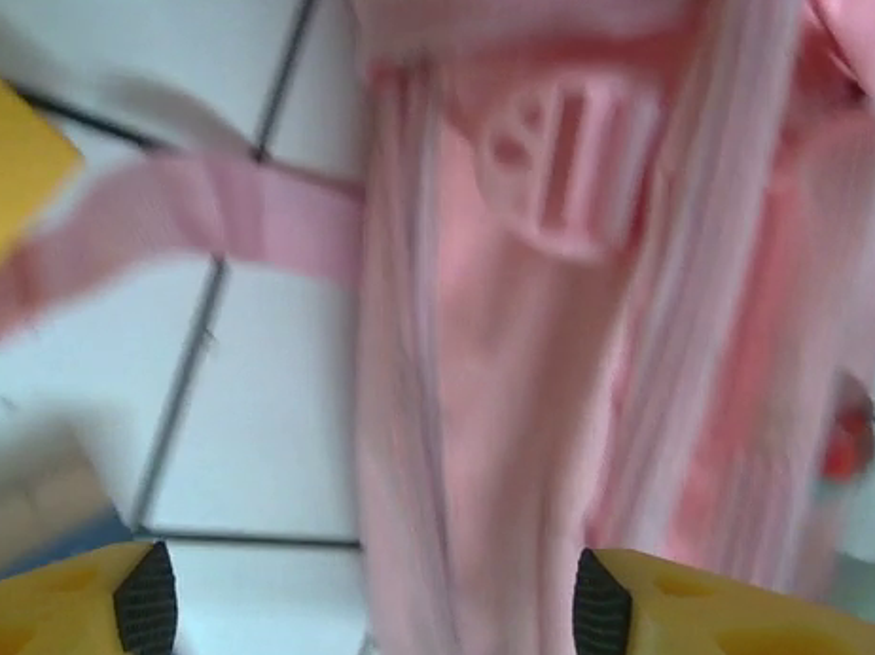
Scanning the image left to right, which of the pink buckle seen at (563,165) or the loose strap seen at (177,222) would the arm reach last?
the pink buckle
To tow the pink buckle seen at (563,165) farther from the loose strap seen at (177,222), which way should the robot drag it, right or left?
right
